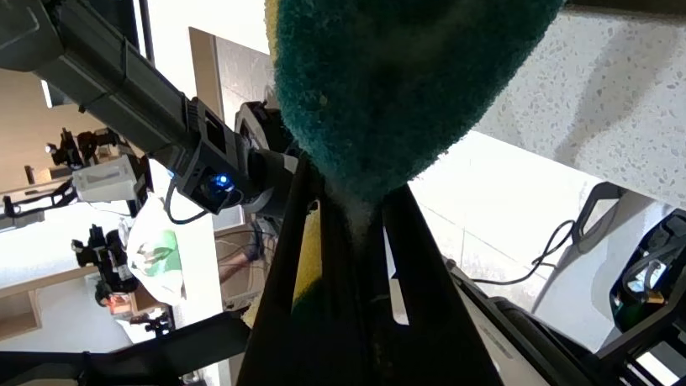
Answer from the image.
Could you check if the spot at [561, 309] is closer to the camera than 2 ft? (yes/no) no
Could you check if the spot at [488, 182] is closer to the camera than 2 ft? (yes/no) no
Could you check if the spot at [630, 214] is closer to the camera than 6 ft? (yes/no) yes
Could you check if the spot at [25, 134] is closer to the camera than 5 ft? (yes/no) no
Could you check if the spot at [103, 149] is closer to the camera than 3.4 ft? (yes/no) no
Could you check if the spot at [367, 184] is closer to the camera than 0.2 ft? (yes/no) no
I'd like the distance from the camera to the spot at [639, 286]. No need to be exact. approx. 4 ft
how far apart the spot at [561, 309] and the spot at [488, 182]
No need to be exact. approx. 2 ft
